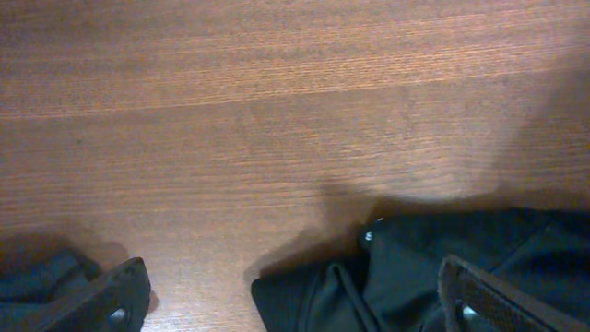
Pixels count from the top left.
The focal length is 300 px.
How should I move, left or right, to get my gripper in line with the garment at pixel <365, 291>? Reply in plain English. The answer is right.
How far in front of the tool tip does the garment at pixel <365, 291> sit along the gripper's pointing direction, ignoring sideways offset? Reply in plain English. Something like 4.6in.
Figure out if the end effector must move up or down in its own image frame to point at the garment at pixel <365, 291>. Reply in plain English. Shift down.
